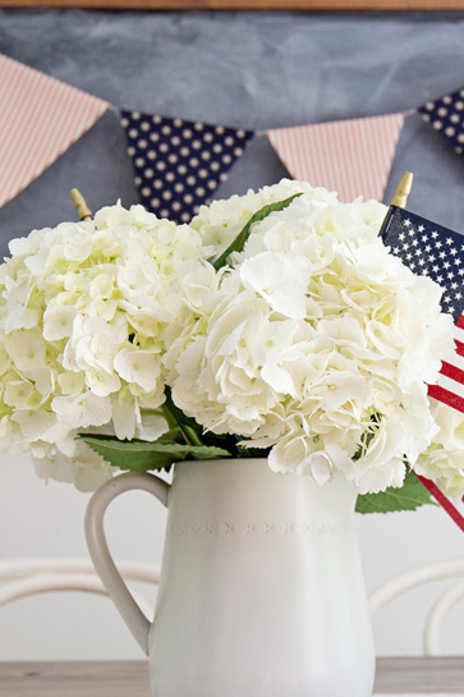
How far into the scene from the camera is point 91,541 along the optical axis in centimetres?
73

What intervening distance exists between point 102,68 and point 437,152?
65 centimetres

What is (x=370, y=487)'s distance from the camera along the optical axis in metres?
0.61

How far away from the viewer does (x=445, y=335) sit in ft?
2.09

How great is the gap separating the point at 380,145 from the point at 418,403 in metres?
1.42

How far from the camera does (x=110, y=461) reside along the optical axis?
0.70m

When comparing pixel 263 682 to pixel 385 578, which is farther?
pixel 385 578

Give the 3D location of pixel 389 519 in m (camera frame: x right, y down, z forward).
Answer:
(0.30, 0.32, 1.94)

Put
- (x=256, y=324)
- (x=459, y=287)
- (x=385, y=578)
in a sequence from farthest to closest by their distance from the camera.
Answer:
(x=385, y=578), (x=459, y=287), (x=256, y=324)

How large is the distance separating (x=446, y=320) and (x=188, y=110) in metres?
1.43

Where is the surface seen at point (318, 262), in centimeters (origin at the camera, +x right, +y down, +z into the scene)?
(5, -5, 61)

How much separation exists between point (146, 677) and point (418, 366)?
0.60m

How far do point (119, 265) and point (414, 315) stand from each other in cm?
18

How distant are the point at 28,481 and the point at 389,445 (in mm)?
1443

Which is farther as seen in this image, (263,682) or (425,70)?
(425,70)

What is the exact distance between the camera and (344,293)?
605 millimetres

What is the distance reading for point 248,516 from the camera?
0.68 metres

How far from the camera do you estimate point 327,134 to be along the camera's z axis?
6.43 feet

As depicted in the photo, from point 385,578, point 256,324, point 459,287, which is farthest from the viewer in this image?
point 385,578

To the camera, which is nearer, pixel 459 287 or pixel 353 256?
pixel 353 256

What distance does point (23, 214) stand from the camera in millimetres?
1969

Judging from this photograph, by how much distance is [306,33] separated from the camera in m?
2.00

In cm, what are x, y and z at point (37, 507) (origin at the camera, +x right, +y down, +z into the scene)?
(-36, 30, 194)
